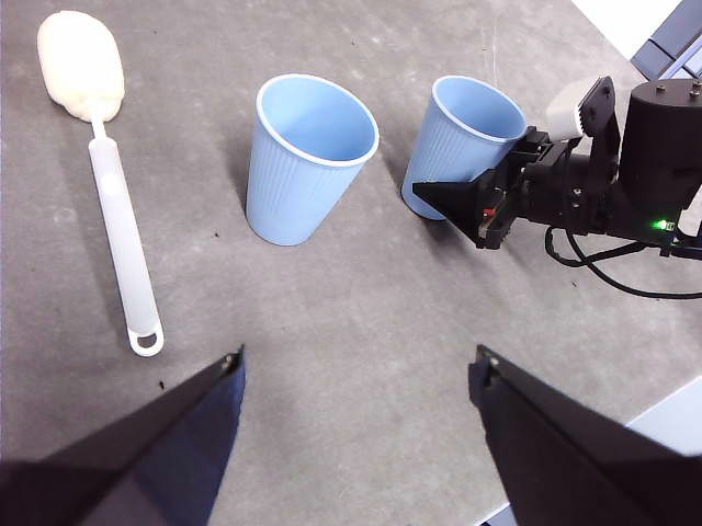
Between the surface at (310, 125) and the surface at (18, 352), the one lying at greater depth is the surface at (310, 125).
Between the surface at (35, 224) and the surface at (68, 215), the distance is 20mm.
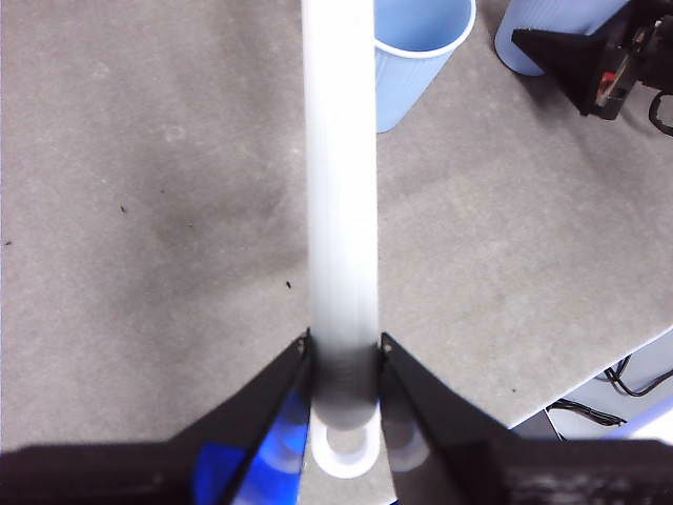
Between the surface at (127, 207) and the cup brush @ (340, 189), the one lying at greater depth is the surface at (127, 207).
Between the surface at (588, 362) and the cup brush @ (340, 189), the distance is 309mm.
